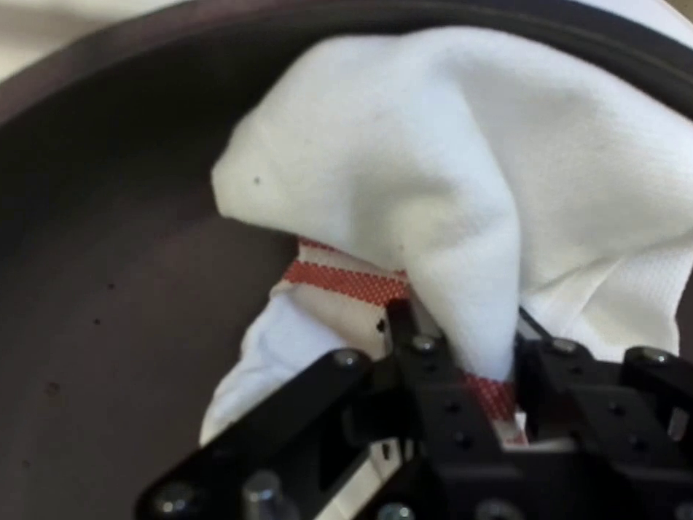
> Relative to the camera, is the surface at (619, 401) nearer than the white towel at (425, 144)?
Yes.
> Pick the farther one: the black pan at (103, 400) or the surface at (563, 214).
black pan at (103, 400)
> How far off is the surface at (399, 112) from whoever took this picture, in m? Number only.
0.128
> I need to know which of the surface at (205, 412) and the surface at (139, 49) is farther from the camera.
surface at (205, 412)
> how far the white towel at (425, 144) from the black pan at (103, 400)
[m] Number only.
0.131
